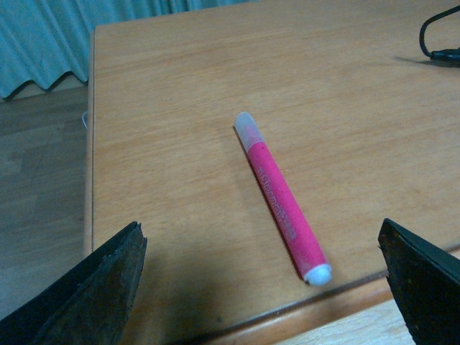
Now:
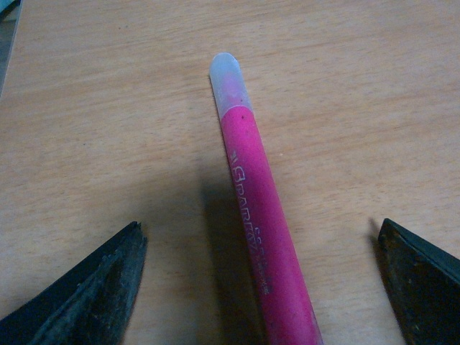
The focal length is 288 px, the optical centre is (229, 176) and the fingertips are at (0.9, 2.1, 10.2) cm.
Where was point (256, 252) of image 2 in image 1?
[283, 219]
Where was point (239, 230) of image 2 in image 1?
[268, 213]
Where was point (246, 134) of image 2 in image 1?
[266, 157]
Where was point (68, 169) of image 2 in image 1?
[151, 188]
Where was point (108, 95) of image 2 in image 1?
[168, 142]
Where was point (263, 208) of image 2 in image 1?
[284, 196]
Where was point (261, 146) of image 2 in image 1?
[275, 164]
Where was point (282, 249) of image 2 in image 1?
[297, 216]
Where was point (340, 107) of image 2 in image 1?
[319, 140]
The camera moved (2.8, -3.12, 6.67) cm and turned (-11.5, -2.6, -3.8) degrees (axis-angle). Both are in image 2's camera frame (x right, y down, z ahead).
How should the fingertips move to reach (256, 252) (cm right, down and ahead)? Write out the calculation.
Same point in image 1: (283, 219)
Lens distortion: small
Corrected for the turn = (283, 219) rotated by (11.5, 2.6, 3.8) degrees = (295, 165)
Shift in y = 165 - 252 = -87 px
Pixels from centre = 165 - 176 = -11 px
Depth = (focal length · move down - pixels from centre · move ahead) / shift = (288 · (-3.12) - (-11) · 6.67) / (-87) = (-898.56 - (-73.37)) / (-87) = -825.19 / (-87) = 9.5 cm
Right of the camera = (x - centre x) · depth / focal length = (256 - 229) · 9.5 / 288 = 0.9 cm
Down from the camera = (y - centre y) · depth / focal length = (252 - 176) · 9.5 / 288 = 2.5 cm
From the fingertips = (right, down, depth) - fingertips = (0.9, 2.5, 9.5) - (0.9, 2.1, 10.2) = (0.0, 0.4, -0.7) cm
Would the fingertips close on that exact spot? yes
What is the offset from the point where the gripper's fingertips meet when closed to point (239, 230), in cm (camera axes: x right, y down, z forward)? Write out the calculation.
Same point in image 1: (268, 213)
Lens distortion: small
Corrected for the turn = (268, 213) rotated by (11.5, 2.6, 3.8) degrees = (281, 158)
Shift in y = 158 - 230 = -72 px
Pixels from centre = 158 - 176 = -18 px
Depth = (focal length · move down - pixels from centre · move ahead) / shift = (288 · (-3.12) - (-18) · 6.67) / (-72) = (-898.56 - (-120.06)) / (-72) = -778.5 / (-72) = 10.8 cm
Right of the camera = (x - centre x) · depth / focal length = (239 - 229) · 10.8 / 288 = 0.4 cm
Down from the camera = (y - centre y) · depth / focal length = (230 - 176) · 10.8 / 288 = 2.0 cm
From the fingertips = (right, down, depth) - fingertips = (0.4, 2.0, 10.8) - (0.9, 2.1, 10.2) = (-0.5, -0.1, 0.6) cm
Would the fingertips close on that exact spot? maybe
